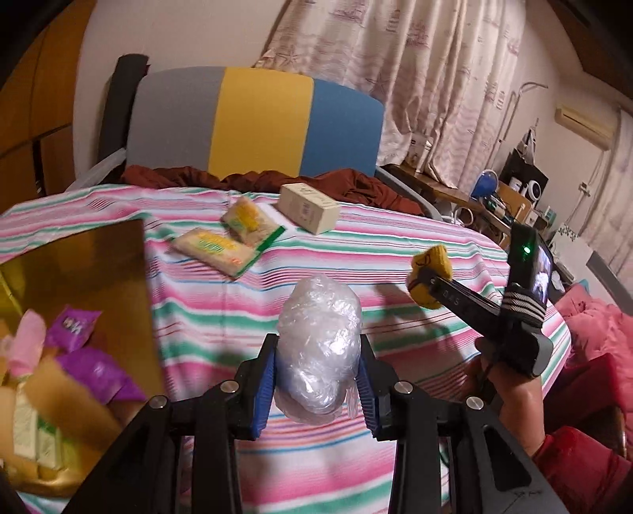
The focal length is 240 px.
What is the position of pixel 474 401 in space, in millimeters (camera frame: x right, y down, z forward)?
(55, 43, 62)

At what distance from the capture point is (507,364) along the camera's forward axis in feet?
0.43

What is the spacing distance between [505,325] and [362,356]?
0.13 m

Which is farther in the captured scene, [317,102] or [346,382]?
[317,102]

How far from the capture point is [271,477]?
0.12 meters

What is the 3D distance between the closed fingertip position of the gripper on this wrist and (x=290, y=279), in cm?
16.4

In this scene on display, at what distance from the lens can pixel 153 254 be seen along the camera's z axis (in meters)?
0.26

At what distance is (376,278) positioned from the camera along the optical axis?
0.34 metres

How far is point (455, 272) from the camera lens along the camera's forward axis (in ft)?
1.43

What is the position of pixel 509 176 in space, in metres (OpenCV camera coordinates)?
(1.939, -0.998, 1.676)

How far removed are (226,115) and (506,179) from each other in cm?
247.6

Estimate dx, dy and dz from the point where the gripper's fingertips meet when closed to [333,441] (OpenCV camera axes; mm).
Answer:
(15, 92, 25)

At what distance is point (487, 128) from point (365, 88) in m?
0.99

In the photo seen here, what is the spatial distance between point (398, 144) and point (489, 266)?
988mm

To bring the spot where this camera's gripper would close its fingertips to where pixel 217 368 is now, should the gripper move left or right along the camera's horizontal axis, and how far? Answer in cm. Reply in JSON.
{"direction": "left", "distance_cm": 7.8}

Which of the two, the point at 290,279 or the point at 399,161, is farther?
the point at 399,161

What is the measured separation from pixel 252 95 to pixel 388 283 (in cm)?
89.3

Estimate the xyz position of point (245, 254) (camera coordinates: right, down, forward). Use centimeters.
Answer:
(-7.9, -2.5, 27.1)

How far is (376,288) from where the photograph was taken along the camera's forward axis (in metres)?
0.32

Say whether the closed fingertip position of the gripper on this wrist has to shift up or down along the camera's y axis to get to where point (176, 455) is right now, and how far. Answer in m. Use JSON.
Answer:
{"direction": "down", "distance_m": 0.021}

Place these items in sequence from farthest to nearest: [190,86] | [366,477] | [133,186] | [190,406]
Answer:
[190,86]
[133,186]
[366,477]
[190,406]

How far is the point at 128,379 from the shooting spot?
0.416 ft

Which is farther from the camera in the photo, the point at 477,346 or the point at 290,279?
the point at 290,279

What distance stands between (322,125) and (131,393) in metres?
1.06

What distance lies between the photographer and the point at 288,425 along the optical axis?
158 millimetres

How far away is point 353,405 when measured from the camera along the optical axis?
10.7cm

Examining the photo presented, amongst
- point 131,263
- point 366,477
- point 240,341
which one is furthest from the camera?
point 131,263
